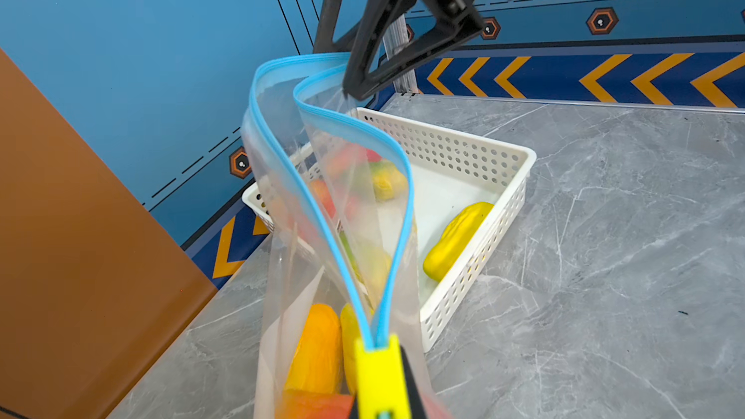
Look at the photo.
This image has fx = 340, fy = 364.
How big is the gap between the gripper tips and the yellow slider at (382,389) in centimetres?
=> About 2.0 cm from the yellow slider at (382,389).
